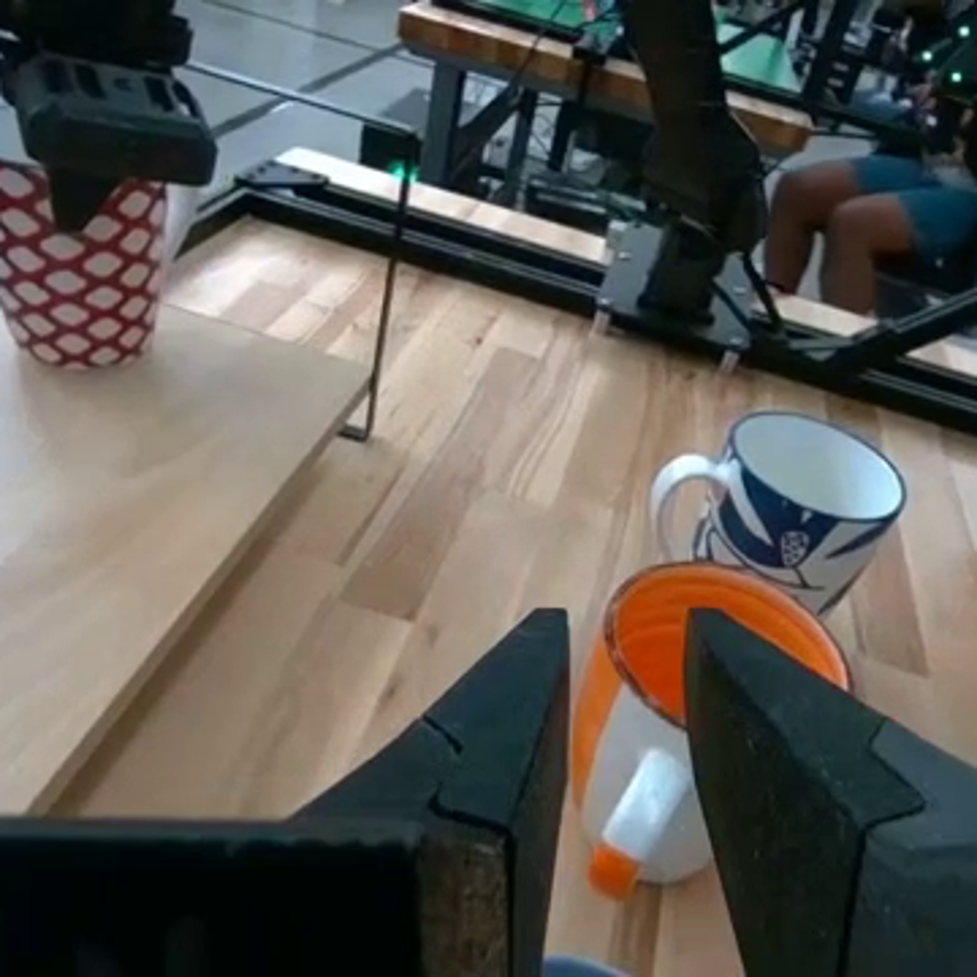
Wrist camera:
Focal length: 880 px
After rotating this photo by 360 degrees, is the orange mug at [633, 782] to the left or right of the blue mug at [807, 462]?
Left.

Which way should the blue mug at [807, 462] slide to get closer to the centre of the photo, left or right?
Left.

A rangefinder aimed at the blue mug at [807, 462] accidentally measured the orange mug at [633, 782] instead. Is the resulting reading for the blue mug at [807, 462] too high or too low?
Too low.

